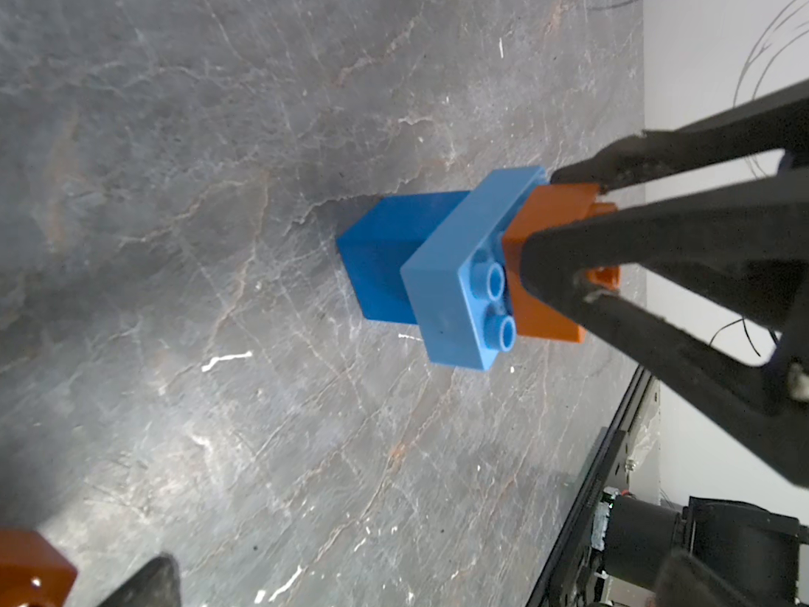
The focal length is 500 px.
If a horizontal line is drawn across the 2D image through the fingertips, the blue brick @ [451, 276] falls above it.
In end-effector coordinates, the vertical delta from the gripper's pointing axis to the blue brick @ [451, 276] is 3.5 cm up.
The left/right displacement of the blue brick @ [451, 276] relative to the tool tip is 1.0 cm to the right.
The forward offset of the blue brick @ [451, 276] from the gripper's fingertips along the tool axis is 5.3 cm.
